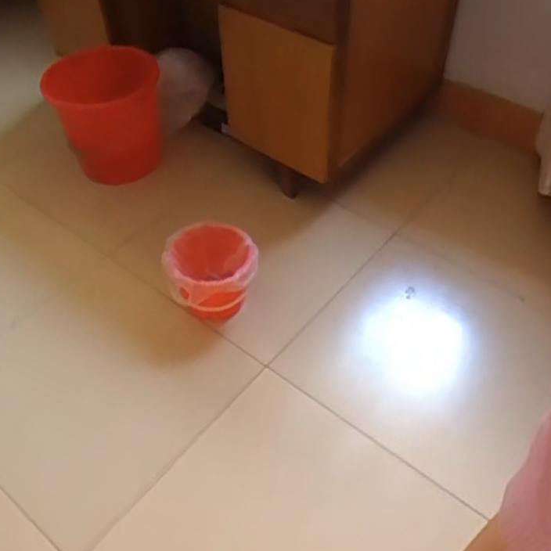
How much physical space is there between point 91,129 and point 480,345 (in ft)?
4.118

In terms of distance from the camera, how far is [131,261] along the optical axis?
1763 mm

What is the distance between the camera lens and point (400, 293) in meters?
1.705

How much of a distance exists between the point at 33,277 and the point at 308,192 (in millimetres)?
838

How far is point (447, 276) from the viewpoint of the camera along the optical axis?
1735mm

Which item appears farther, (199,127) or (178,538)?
(199,127)

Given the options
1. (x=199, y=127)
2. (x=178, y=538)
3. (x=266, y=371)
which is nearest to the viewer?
(x=178, y=538)

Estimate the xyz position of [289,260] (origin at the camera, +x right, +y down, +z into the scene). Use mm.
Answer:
(40, -42, 1704)

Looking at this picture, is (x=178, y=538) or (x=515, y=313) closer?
(x=178, y=538)

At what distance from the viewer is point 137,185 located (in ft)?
6.001

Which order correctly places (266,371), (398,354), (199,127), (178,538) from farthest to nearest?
(199,127) > (398,354) > (266,371) > (178,538)

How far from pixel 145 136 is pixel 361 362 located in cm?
88.5

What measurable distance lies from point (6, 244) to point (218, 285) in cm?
68.5

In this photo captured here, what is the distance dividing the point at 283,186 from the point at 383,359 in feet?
1.981

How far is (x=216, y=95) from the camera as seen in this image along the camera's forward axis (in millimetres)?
1941

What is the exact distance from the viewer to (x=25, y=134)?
200.8 centimetres

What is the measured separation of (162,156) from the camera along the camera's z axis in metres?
1.829

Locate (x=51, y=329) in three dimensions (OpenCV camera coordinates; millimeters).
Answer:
(-643, 154, 1757)

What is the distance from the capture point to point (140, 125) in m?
1.733

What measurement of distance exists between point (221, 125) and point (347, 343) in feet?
2.747

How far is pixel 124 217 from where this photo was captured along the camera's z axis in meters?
1.815

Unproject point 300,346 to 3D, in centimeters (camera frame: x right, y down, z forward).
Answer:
(6.7, 19.1, 166.9)
